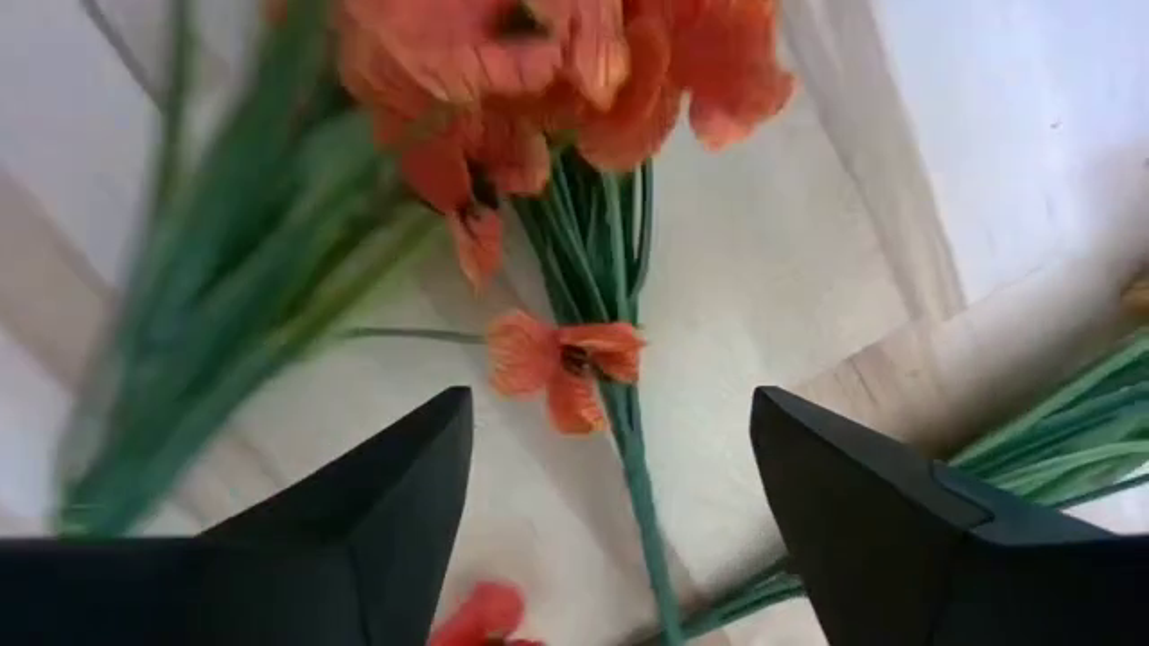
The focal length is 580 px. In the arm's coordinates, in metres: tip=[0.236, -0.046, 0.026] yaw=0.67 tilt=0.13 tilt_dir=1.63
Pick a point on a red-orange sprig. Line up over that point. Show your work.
Red-orange sprig: at (575, 270)
Going straight down, the gripper lands at: (616, 386)
Error right in the picture ≈ -0.009 m
Error up in the picture ≈ 0.025 m
Picture right, in the arm's axes = (cos(yaw), sin(yaw)) = (cos(0.67), sin(0.67)) = (0.784, 0.621)
Picture up, in the arm's axes = (-sin(yaw), cos(yaw)) = (-0.621, 0.784)
Move = error right × picture right + error up × picture up = -0.009 × (0.784, 0.621) + 0.025 × (-0.621, 0.784) = (-0.023, 0.014) m
Goal = tip + move = (0.236, -0.046) + (-0.023, 0.014) = (0.213, -0.032) m
Distance to move = √((-0.023)² + 0.014²) = 0.027 m
Lined up before the move (within 0.02 m)? 0.027 ≥ 0.02, so no
